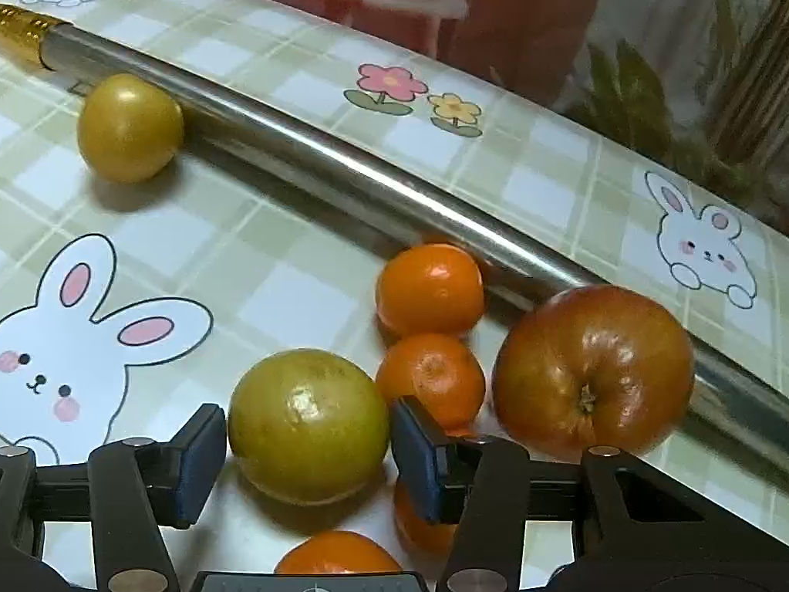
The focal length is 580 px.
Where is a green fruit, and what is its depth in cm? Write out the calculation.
Location: (307, 417)
Opposite edges: (308, 349), (308, 505)
Apparent size = 505 - 349 = 156 px
True size ~ 4.1 cm
Depth = focal length * true size / apparent size = 580 * 4.1 / 156 = 15.2 cm
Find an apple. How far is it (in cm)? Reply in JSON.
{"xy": [598, 366], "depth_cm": 15.1}
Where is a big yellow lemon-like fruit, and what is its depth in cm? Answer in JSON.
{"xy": [132, 129], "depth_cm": 22.0}
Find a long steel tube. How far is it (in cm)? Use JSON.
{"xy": [736, 407], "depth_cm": 18.0}
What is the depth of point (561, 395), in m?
0.154
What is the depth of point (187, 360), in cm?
20.1
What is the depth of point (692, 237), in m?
0.271
